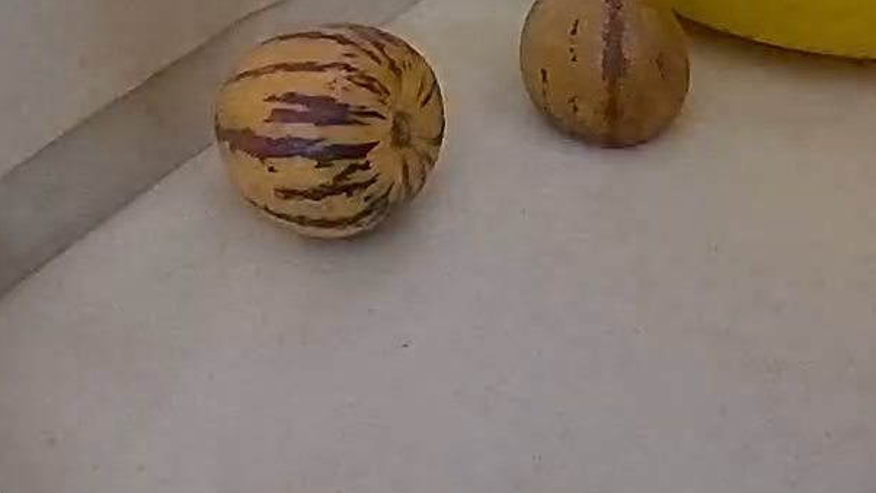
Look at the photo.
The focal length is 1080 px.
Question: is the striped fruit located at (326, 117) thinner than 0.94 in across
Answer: No

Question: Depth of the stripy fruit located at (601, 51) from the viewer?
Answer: 10.6 in

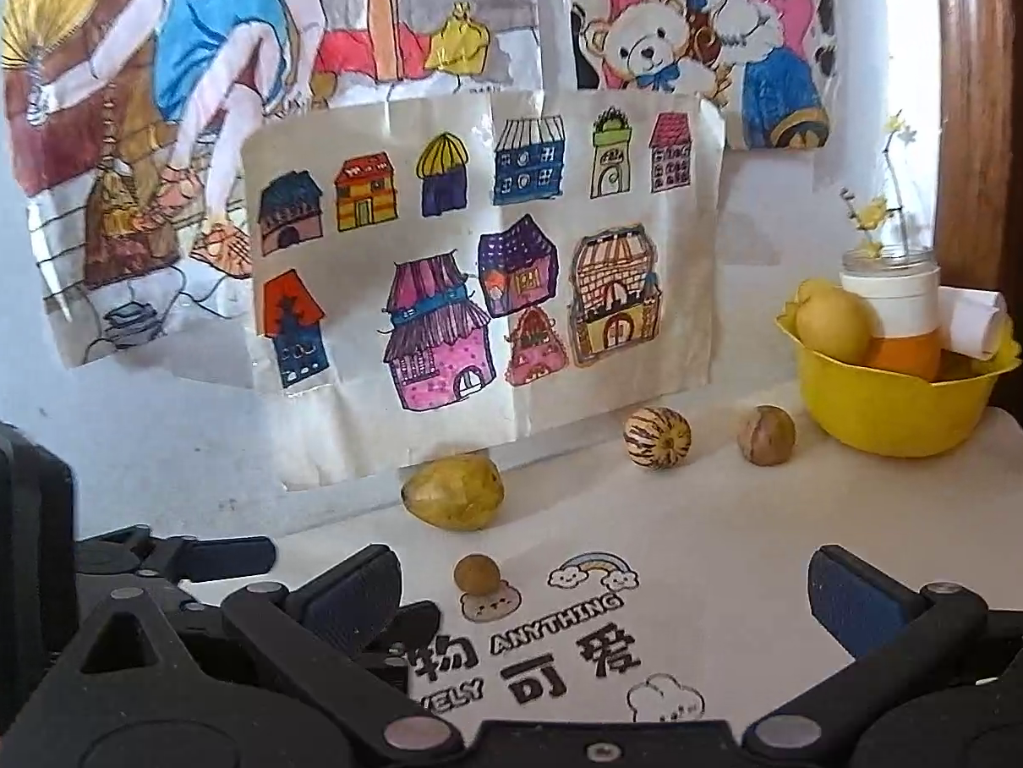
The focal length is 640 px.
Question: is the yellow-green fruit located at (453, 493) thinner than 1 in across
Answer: No

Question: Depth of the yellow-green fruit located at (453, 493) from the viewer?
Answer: 16.7 in

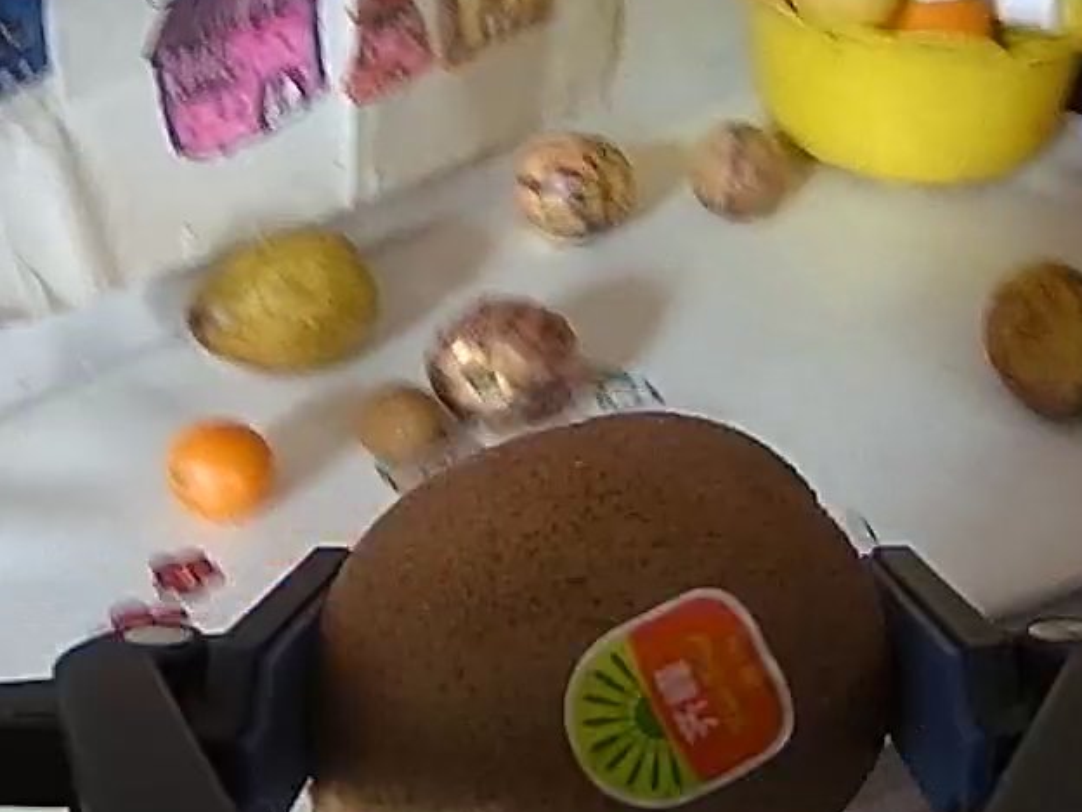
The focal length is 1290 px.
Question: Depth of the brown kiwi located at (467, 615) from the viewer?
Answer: 4.4 in

